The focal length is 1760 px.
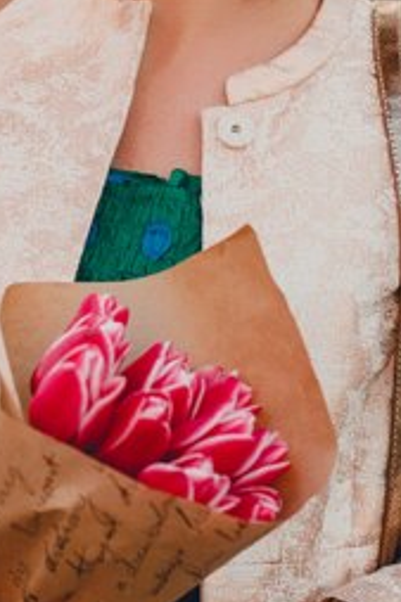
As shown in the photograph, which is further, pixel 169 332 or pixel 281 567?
pixel 281 567

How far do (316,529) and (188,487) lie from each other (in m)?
0.41

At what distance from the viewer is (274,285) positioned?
1.15 meters

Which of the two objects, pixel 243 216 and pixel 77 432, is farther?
pixel 243 216

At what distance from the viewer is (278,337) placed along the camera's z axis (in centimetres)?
114

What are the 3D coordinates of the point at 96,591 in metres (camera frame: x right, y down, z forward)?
(-0.07, 0.18, 1.12)

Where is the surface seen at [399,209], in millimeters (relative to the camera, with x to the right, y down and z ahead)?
(164, -76, 1454)

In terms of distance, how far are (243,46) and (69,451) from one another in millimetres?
615

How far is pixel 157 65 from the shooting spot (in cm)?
156

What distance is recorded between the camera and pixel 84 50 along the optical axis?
5.05 feet

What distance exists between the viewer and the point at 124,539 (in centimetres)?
107

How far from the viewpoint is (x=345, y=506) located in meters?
1.45

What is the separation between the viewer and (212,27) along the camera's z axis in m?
1.56

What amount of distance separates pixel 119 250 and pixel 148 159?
0.30ft

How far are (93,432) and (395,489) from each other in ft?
1.50

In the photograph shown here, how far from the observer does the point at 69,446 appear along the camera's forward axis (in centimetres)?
105

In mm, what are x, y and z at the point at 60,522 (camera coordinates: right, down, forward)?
(-85, 134, 1068)

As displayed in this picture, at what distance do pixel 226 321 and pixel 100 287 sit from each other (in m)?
0.08

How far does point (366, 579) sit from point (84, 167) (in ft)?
1.34

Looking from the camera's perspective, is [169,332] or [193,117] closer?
[169,332]

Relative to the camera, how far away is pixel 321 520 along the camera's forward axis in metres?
1.44
